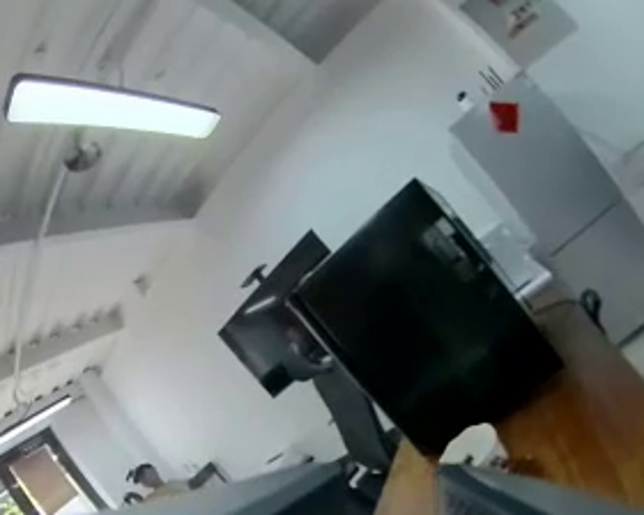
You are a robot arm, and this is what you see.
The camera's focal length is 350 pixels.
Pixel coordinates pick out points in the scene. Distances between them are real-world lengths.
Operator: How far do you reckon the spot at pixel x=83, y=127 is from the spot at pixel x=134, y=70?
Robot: The straight-line distance between the spot at pixel x=83, y=127 and the spot at pixel x=134, y=70 is 0.4 m.
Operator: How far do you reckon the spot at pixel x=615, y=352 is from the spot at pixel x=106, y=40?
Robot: The straight-line distance between the spot at pixel x=615, y=352 and the spot at pixel x=106, y=40 is 2.3 m.
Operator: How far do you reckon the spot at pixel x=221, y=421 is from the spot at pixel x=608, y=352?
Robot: The straight-line distance between the spot at pixel x=221, y=421 and the spot at pixel x=608, y=352 is 3.8 m.
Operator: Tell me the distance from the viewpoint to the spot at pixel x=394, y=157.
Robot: In camera coordinates, the spot at pixel x=394, y=157 has a depth of 2.3 m.
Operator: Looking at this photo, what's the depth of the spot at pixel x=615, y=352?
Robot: The image puts the spot at pixel x=615, y=352 at a depth of 0.5 m.
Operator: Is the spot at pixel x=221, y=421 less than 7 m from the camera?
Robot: yes
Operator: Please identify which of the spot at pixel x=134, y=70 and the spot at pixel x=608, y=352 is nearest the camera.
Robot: For the spot at pixel x=134, y=70 versus the spot at pixel x=608, y=352, closer to the camera is the spot at pixel x=608, y=352.
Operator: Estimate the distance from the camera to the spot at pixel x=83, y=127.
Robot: Relative to the camera, the spot at pixel x=83, y=127 sits at a depth of 1.9 m.
